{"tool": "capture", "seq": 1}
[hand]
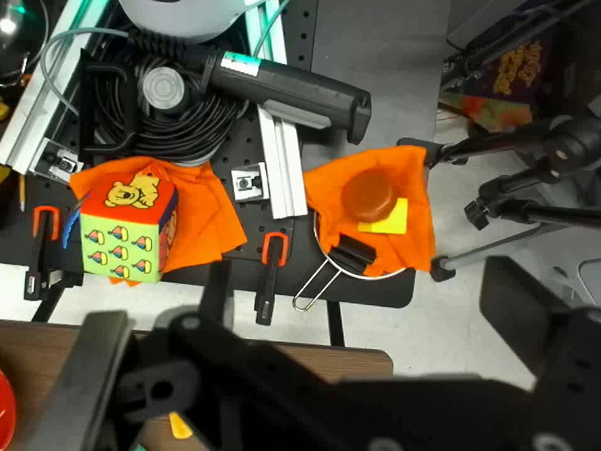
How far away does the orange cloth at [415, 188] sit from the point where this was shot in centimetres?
53.7 cm
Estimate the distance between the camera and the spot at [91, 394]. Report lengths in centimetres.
8.7 cm
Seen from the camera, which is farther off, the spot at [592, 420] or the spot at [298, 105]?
The spot at [298, 105]
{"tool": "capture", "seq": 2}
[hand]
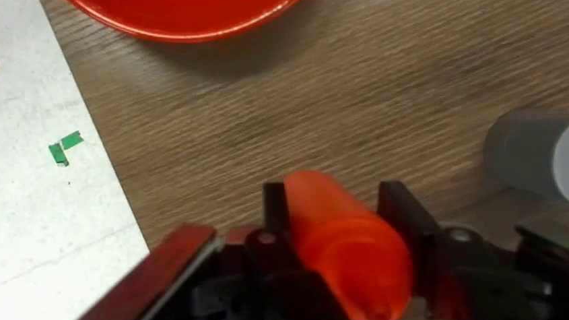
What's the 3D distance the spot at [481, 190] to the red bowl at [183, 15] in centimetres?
18.5 cm
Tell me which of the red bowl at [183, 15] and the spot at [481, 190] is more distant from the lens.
The spot at [481, 190]
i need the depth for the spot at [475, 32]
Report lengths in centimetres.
26.9 cm
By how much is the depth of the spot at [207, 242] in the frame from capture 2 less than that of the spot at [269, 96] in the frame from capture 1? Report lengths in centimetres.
34.1 cm
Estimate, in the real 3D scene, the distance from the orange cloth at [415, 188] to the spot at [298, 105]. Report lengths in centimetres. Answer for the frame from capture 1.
17.3 cm
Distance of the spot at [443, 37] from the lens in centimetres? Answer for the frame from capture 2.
26.9 cm
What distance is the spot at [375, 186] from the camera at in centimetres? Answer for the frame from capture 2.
27.7 cm
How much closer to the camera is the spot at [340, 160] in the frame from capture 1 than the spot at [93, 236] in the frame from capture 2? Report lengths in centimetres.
43.3 cm
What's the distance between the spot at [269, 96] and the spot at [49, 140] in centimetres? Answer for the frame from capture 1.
25.1 cm
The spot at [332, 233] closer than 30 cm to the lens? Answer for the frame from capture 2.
Yes
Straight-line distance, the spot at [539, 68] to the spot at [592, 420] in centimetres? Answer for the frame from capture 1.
119.3 cm
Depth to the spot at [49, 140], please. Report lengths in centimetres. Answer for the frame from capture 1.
49.6 cm
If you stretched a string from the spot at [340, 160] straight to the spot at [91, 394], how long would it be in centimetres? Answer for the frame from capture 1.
46.5 cm
